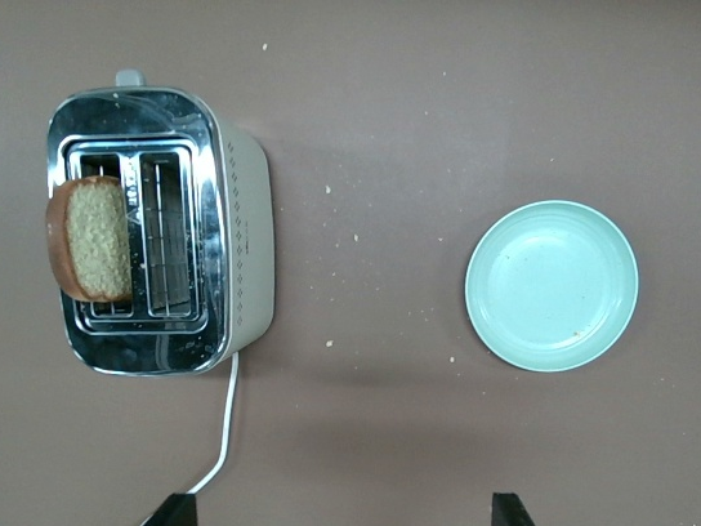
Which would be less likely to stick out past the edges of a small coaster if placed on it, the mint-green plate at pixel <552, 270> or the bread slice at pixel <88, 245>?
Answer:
the bread slice
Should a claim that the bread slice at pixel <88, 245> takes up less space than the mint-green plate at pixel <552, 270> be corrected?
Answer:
no
